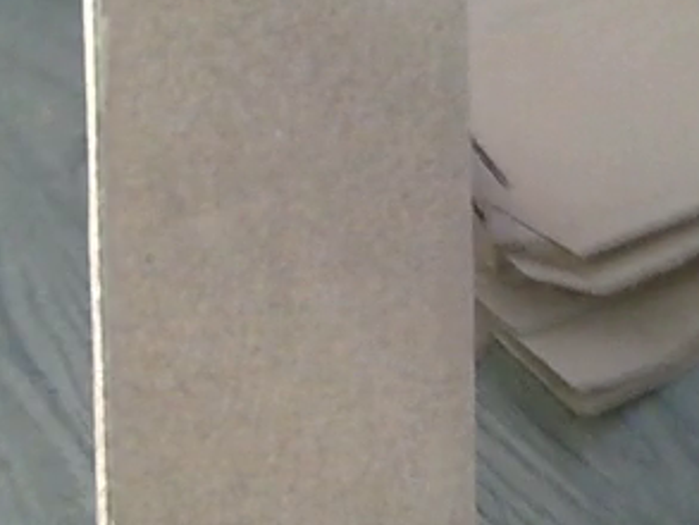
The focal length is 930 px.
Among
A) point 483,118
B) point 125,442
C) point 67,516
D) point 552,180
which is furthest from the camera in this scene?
point 483,118

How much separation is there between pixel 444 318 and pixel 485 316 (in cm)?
37.8

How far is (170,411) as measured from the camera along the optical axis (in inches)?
2.39

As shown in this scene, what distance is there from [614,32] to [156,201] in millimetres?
540

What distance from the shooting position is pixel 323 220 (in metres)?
0.06

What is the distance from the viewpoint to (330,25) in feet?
0.20

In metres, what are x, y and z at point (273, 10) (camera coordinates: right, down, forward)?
(-0.005, -0.016, 0.061)

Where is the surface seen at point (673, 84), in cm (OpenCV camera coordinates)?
(17.6, -9.7, 52.4)

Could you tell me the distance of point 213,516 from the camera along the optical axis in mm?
61

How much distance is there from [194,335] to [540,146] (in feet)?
1.51

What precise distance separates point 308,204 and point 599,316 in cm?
39.1

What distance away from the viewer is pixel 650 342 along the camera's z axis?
42.5 cm

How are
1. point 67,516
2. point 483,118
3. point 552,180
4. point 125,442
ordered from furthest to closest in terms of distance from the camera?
point 483,118, point 552,180, point 67,516, point 125,442

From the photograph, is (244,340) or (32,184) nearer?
(244,340)

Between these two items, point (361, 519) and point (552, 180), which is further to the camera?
point (552, 180)

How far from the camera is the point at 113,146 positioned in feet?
0.20

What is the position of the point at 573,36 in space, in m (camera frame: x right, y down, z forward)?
(0.130, -0.132, 0.558)

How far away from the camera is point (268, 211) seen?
61 millimetres

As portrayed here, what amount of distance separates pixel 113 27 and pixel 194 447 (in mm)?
28

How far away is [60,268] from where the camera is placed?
499mm

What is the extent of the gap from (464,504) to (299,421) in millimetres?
13

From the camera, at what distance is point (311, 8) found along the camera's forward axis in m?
0.06
